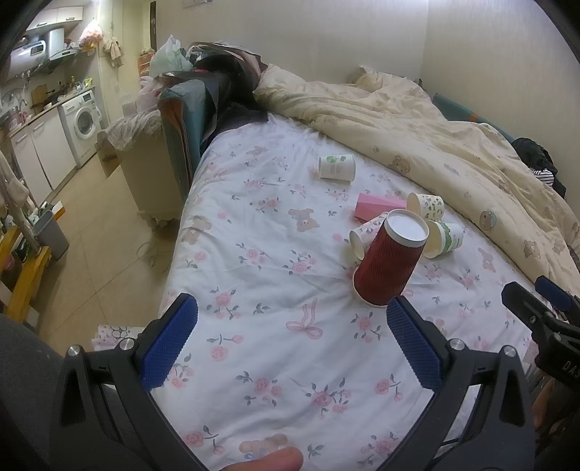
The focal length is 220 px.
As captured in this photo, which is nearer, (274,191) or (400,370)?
(400,370)

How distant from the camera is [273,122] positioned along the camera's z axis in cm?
78.2

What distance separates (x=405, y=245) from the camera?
8.99 inches

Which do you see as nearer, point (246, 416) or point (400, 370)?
point (246, 416)

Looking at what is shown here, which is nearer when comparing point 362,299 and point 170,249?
point 362,299

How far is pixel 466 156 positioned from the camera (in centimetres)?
56.3

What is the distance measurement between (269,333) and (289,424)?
11.7cm

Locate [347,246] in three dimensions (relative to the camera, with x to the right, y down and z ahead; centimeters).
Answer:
(9.5, 2.5, 37.1)

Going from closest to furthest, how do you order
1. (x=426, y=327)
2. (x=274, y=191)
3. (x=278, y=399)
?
(x=426, y=327)
(x=278, y=399)
(x=274, y=191)

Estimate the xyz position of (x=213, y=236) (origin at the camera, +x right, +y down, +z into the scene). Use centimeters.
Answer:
(-12.5, 0.7, 34.4)

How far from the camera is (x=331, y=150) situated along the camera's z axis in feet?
2.080

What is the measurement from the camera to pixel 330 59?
1208 millimetres

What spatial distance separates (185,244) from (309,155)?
1.325 feet

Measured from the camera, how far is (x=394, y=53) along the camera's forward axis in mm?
1144

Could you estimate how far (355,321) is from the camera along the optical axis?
27.5cm

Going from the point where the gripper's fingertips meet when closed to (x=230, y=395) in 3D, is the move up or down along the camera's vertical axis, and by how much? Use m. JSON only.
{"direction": "down", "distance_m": 0.139}

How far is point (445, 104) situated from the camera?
103.7 centimetres

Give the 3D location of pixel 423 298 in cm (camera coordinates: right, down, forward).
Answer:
(21.4, 10.7, 30.5)

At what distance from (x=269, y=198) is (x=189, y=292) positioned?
242mm

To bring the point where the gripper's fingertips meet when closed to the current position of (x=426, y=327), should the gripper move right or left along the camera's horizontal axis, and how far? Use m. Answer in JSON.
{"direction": "right", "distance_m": 0.057}

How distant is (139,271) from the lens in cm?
81.0

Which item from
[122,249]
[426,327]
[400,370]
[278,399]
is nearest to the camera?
[426,327]

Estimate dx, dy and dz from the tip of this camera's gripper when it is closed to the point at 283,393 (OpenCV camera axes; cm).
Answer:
(-0.9, 14.4, 7.0)

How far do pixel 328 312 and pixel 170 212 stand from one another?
0.857m

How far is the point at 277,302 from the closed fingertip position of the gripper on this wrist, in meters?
0.172

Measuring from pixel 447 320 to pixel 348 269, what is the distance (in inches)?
7.56

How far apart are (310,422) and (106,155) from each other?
105.8 centimetres
